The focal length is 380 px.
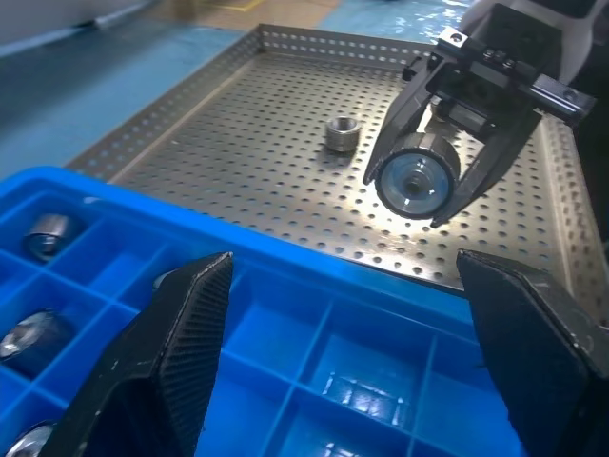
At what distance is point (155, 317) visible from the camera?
0.070 m

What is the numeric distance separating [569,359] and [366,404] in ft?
0.492

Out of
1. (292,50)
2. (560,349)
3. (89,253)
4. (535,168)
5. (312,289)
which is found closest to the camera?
(560,349)

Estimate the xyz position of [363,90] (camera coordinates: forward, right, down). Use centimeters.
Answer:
(48.5, 7.8, -18.5)

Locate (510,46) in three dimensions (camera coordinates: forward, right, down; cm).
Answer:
(17.6, 10.0, -9.0)

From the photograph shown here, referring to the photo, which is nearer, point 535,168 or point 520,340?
point 520,340

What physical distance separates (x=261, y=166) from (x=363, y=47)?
294 millimetres

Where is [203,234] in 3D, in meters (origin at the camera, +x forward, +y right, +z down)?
(0.219, -0.059, 0.002)

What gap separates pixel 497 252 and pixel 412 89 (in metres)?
0.160

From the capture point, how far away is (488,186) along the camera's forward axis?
18.5 centimetres

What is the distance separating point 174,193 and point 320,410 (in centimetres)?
24.5

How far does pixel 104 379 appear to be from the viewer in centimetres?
6.0

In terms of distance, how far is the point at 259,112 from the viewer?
17.88 inches

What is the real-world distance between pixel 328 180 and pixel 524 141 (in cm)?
19.1

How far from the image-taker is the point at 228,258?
0.102m

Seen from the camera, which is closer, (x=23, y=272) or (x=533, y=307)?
(x=533, y=307)

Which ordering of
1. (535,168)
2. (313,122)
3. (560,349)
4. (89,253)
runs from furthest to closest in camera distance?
(313,122) → (535,168) → (89,253) → (560,349)

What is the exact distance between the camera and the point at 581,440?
60mm

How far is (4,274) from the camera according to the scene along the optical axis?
24.3 cm

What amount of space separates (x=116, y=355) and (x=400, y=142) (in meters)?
0.158

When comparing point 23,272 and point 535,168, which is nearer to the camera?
point 23,272

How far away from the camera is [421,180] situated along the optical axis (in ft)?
0.594

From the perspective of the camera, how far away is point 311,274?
0.197 meters
